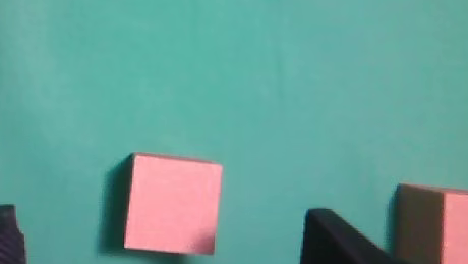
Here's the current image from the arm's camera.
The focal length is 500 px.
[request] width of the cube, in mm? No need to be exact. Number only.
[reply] 29
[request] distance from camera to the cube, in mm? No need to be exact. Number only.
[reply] 158
